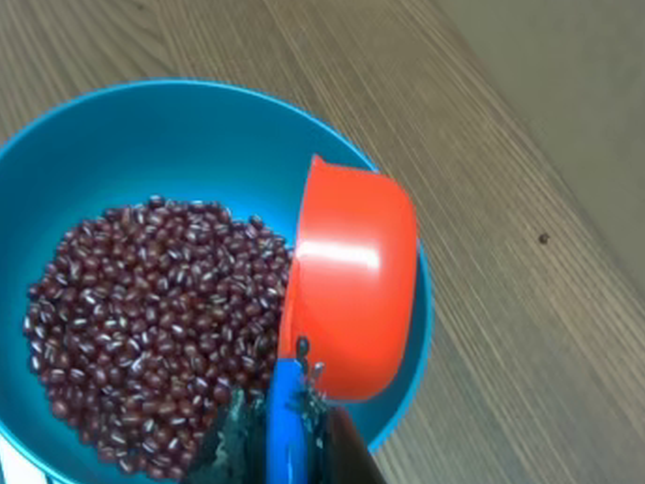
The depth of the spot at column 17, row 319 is 232 mm.
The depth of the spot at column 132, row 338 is 241 mm.
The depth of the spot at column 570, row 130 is 442 mm.
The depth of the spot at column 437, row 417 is 325 mm.
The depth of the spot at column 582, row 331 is 388 mm.
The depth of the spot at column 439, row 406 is 329 mm.
